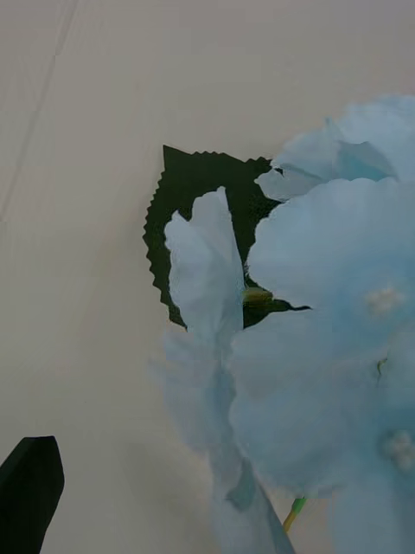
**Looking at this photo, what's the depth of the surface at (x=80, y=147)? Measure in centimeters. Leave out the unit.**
15.8

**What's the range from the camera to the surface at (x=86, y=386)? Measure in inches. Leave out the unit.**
6.5

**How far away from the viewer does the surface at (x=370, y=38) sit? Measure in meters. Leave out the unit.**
0.141

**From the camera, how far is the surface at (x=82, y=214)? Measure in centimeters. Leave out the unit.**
16.0

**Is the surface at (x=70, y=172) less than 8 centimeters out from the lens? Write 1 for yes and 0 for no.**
0

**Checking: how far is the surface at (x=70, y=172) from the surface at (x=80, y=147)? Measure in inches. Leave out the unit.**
0.5

